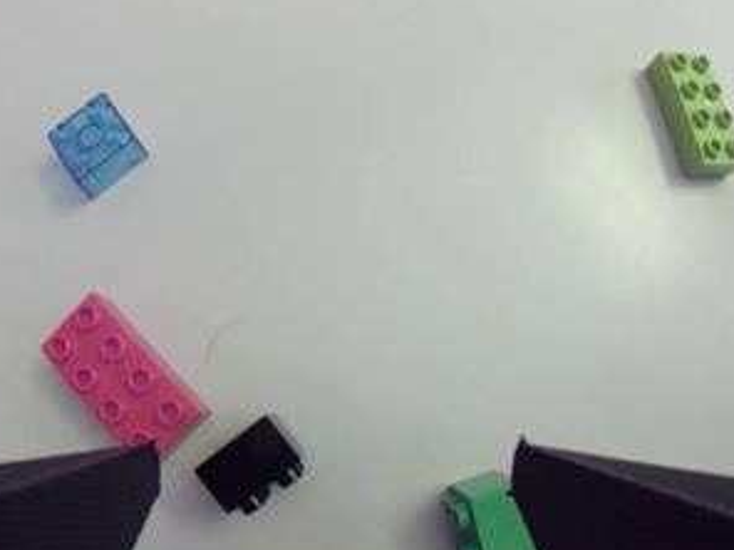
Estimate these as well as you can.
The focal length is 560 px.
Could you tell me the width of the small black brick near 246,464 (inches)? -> The small black brick near 246,464 has a width of 0.8 inches.
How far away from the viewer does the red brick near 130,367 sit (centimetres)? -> The distance between the lens and the red brick near 130,367 is 19.3 centimetres.
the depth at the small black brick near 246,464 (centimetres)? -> Looking through the camera, the small black brick near 246,464 is about 17.7 centimetres away.
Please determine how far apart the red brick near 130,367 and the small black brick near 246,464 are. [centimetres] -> The Euclidean distance from the red brick near 130,367 to the small black brick near 246,464 measures 5.6 centimetres.
